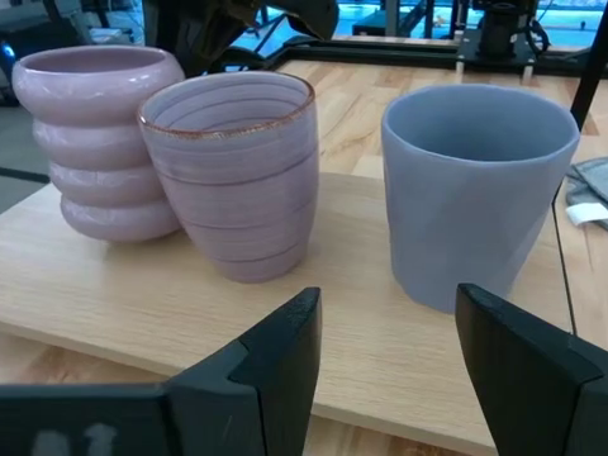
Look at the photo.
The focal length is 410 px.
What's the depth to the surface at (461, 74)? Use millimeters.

661 mm

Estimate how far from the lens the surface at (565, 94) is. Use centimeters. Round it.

57 cm

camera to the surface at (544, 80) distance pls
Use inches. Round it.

24 in

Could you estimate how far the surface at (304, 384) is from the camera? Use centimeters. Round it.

9 cm

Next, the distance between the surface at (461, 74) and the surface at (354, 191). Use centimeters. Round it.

46 cm

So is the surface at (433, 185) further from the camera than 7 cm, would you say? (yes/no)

Yes

